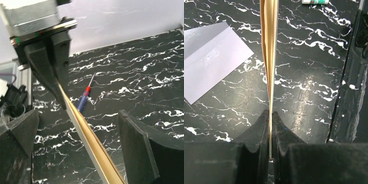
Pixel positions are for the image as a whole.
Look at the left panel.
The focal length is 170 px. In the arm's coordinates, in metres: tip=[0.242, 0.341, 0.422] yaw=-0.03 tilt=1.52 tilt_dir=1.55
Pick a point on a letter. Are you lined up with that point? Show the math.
Letter: at (87, 138)
Spot straight below the gripper: (86, 140)
Offset right in the picture ≈ 0.002 m
Offset up in the picture ≈ 0.002 m
Picture right, in the arm's axes = (cos(yaw), sin(yaw)) = (cos(-0.03), sin(-0.03)) = (1.000, -0.030)
Picture up, in the arm's axes = (-sin(yaw), cos(yaw)) = (0.030, 1.000)
Move = offset right * picture right + offset up * picture up = 0.002 * (1.000, -0.030) + 0.002 * (0.030, 1.000) = (0.002, 0.002) m
Goal = tip + move = (0.242, 0.341) + (0.002, 0.002) = (0.244, 0.343) m
Length of the move = sqrt(0.002^2 + 0.002^2) = 0.003 m
Lined up (within 0.02 m)? 0.003 < 0.02, so yes
